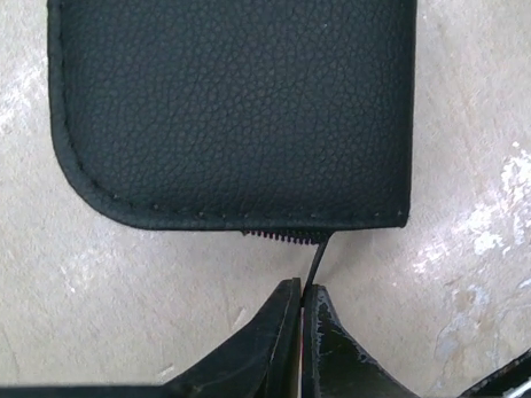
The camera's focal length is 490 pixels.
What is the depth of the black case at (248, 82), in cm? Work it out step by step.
Actual size ≈ 10.5 cm
Edge pixels: (49, 82), (413, 82)
Apparent size = 413 − 49 = 364 px
Depth = focal length × actual size / apparent size = 490 × 10.5 / 364 = 14.1 cm
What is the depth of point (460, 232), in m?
0.16
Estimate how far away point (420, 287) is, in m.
0.16
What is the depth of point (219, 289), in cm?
15.8
